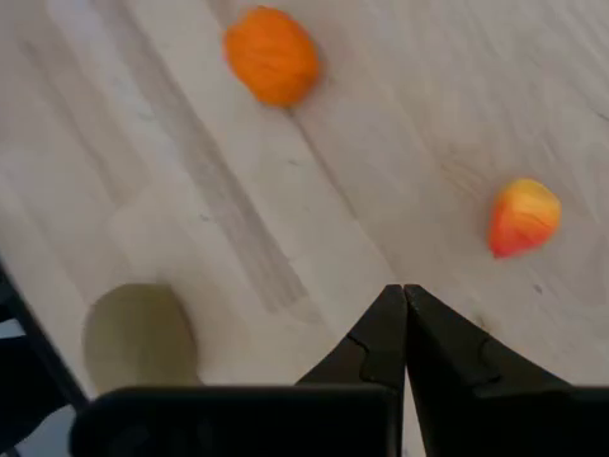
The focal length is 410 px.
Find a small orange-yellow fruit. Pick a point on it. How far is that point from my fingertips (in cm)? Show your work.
Where the fingertips would meet: at (400, 301), depth ~ 10.9 cm
Small orange-yellow fruit: at (270, 48), depth ~ 17.3 cm
Forward = object depth - fingertip depth = 17.3 - 10.9 = 6.4 cm
Right of the fingertips ~ -4.8 cm
Down from the fingertips ~ -9.6 cm
Distance = sqrt(forward**2 + right**2 + down**2) = sqrt(6.4**2 + (-4.8)**2 + (-9.6)**2) = 12.5 cm
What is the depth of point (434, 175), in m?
0.195
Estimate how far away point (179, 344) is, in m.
0.230
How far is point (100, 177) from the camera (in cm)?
24.2
